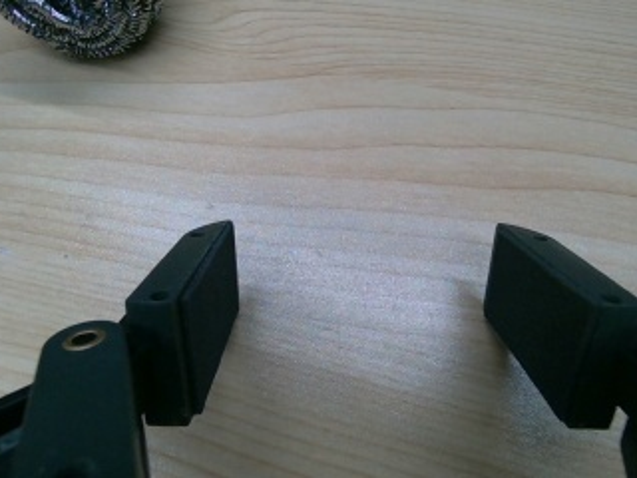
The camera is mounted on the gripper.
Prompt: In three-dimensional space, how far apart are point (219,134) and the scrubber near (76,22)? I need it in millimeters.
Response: 51

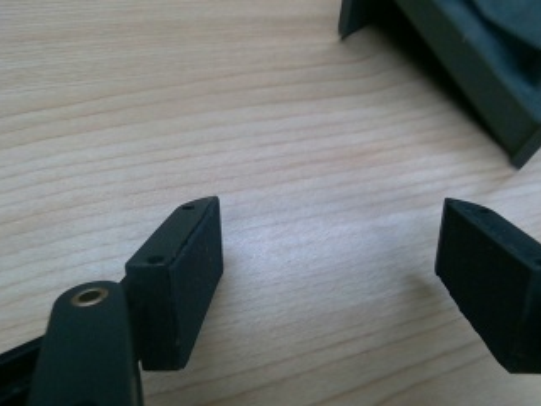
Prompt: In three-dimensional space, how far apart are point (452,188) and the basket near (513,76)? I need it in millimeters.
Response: 43

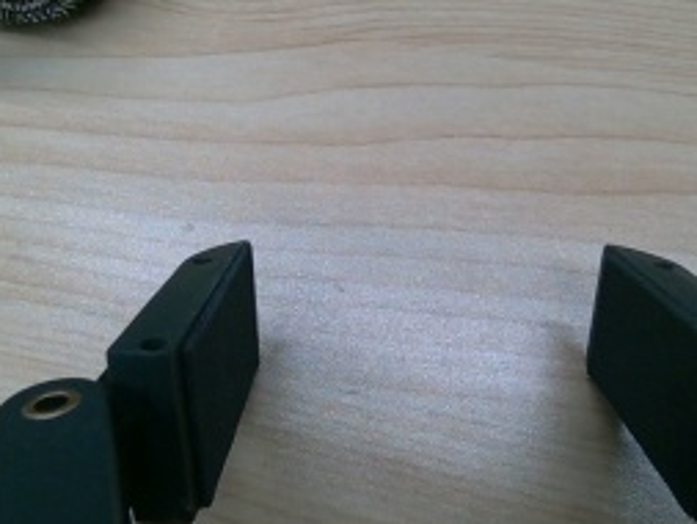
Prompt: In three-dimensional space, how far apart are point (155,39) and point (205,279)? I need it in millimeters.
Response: 91

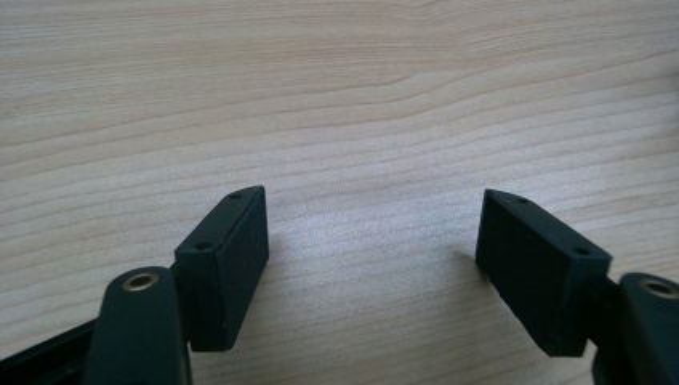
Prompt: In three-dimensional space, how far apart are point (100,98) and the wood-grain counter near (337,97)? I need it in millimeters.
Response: 95

